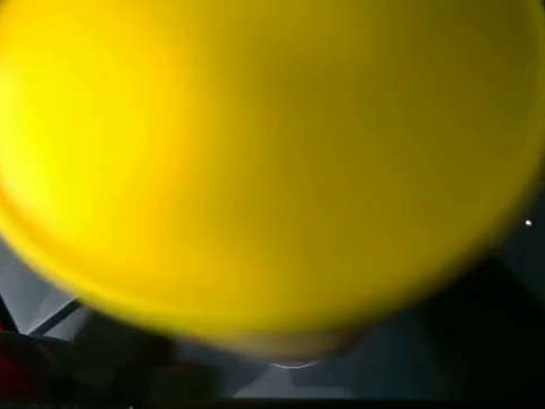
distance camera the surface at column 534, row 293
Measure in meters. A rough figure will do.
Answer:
0.23 meters
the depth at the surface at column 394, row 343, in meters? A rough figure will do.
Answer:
0.22 meters
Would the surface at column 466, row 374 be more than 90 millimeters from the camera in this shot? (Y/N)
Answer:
Y
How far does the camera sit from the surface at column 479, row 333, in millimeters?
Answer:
225 millimeters
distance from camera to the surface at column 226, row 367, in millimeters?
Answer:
213 millimeters
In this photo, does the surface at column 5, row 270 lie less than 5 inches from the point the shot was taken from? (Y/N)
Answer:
N
